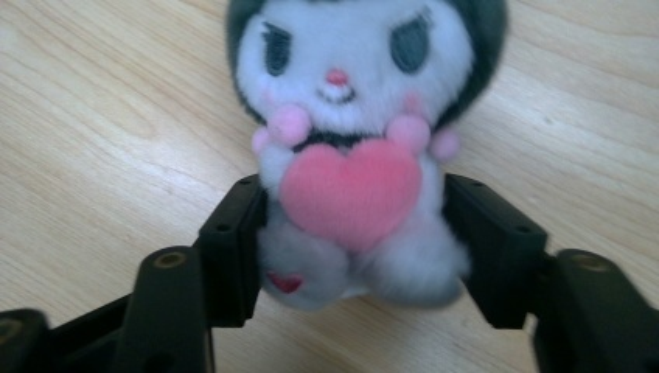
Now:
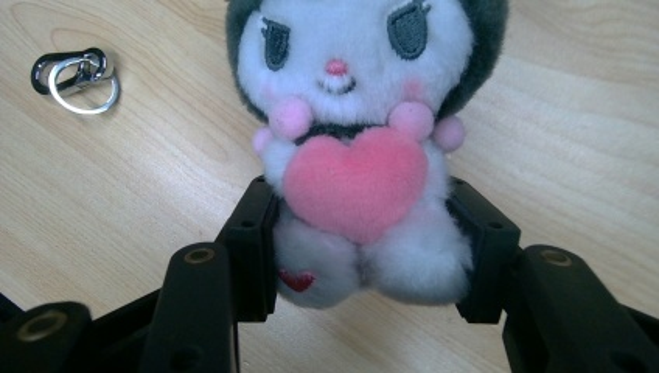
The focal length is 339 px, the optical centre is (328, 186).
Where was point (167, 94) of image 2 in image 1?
[60, 48]
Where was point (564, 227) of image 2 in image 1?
[607, 192]
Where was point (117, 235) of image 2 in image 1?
[14, 248]
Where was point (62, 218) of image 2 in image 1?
out of view
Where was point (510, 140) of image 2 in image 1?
[533, 81]
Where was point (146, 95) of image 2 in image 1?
[31, 52]
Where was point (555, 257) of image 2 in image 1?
on the gripper
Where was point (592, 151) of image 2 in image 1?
[643, 88]
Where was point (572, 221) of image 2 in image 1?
[617, 183]
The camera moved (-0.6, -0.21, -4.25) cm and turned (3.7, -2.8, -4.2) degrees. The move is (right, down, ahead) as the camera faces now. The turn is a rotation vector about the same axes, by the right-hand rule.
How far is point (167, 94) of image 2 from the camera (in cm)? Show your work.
In image 1: (60, 48)
Lens distortion: small
Corrected for the turn = (60, 48) rotated by (-3.7, 2.8, 4.2) degrees = (101, 60)
Disparity in x = 101 - 167 = -66 px
Pixels from centre = 101 - 328 = -227 px
Depth = (focal length · move right - pixels from centre · move ahead) / disparity = (339 · (-0.6) - (-227) · (-4.25)) / (-66) = (-203.4 - 964.75) / (-66) = -1168.15 / (-66) = 17.7 cm
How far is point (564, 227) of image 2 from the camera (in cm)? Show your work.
In image 1: (607, 192)
Lens distortion: small
Corrected for the turn = (607, 192) rotated by (-3.7, 2.8, 4.2) degrees = (635, 237)
Disparity in x = 635 - 564 = 71 px
Pixels from centre = 635 - 328 = 307 px
Depth = (focal length · move right - pixels from centre · move ahead) / disparity = (339 · (-0.6) - 307 · (-4.25)) / 71 = (-203.4 - (-1304.75)) / 71 = 1101.35 / 71 = 15.5 cm
